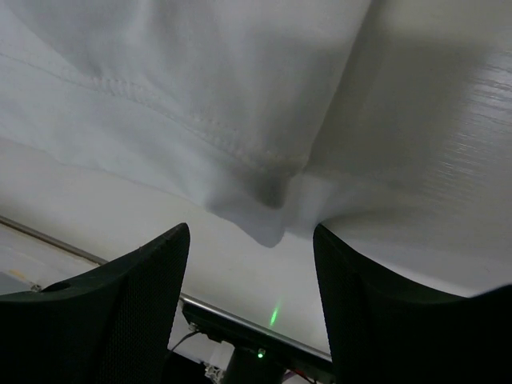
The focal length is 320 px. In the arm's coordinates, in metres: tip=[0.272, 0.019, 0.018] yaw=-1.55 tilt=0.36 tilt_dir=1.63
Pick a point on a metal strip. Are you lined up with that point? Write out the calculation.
Metal strip: pixel (10, 223)
Spot straight below the gripper: (256, 217)
Error right in the image ≈ -0.331 m
Error up in the image ≈ -0.191 m
Image right, in the arm's axes = (cos(yaw), sin(yaw)) = (cos(-1.55), sin(-1.55)) = (0.021, -1.000)
Image up, in the arm's axes = (-sin(yaw), cos(yaw)) = (1.000, 0.021)
Move = error right * image right + error up * image up = -0.331 * (0.021, -1.000) + (-0.191) * (1.000, 0.021) = (-0.198, 0.327) m
Goal = tip + move = (0.272, 0.019) + (-0.198, 0.327) = (0.074, 0.346) m
Length of the move = sqrt((-0.198)^2 + 0.327^2) = 0.382 m
Lined up (within 0.02 m)? 0.382 >= 0.02, so no
